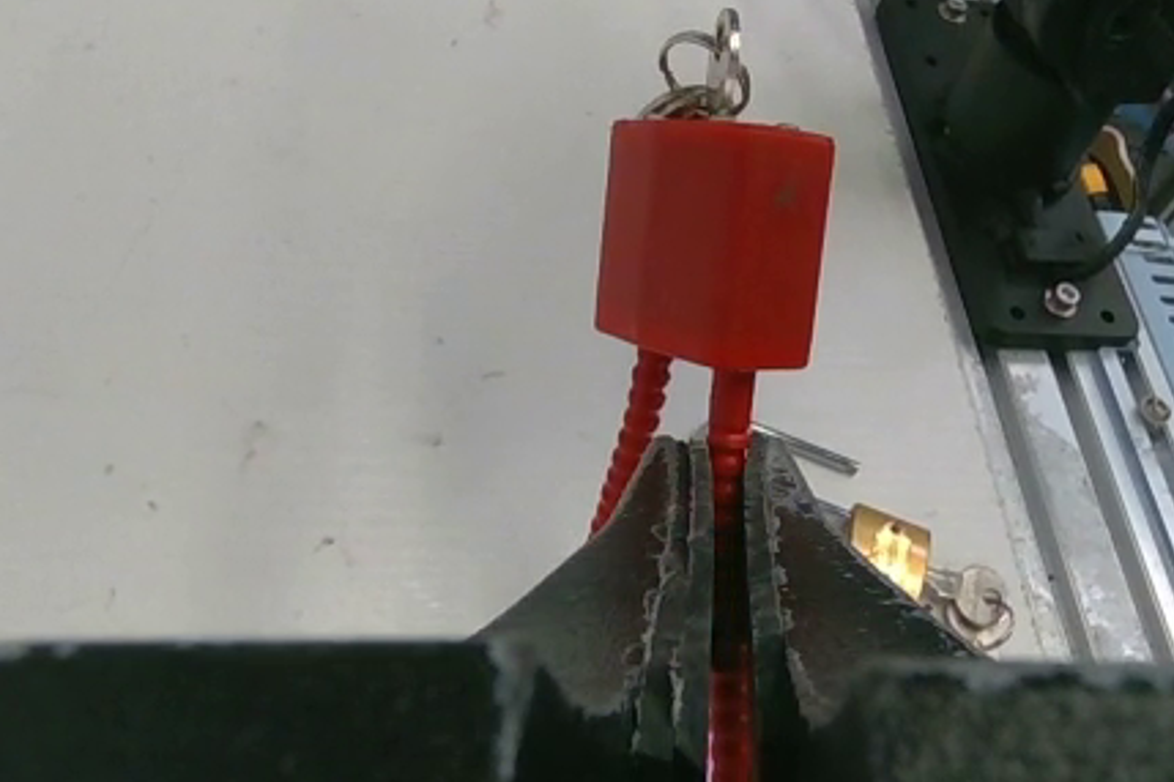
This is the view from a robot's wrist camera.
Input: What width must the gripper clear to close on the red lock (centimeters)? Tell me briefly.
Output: Best guess: 3.0 cm.
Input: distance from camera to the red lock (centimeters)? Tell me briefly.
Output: About 13.2 cm from the camera.
